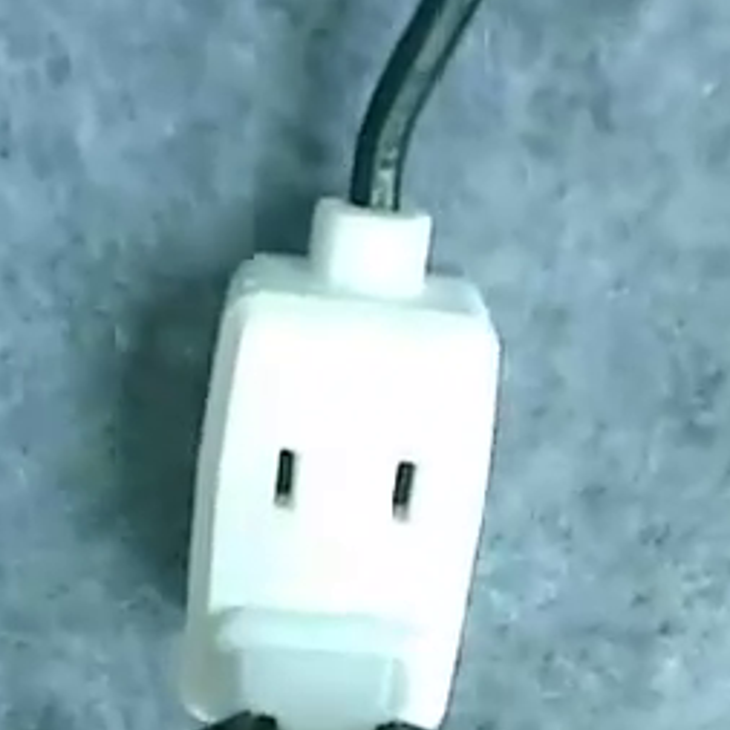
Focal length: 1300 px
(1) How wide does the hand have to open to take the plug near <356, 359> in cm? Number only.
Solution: 2.7
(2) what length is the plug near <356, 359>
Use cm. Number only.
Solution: 4.8
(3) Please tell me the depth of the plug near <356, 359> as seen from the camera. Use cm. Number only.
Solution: 12.2
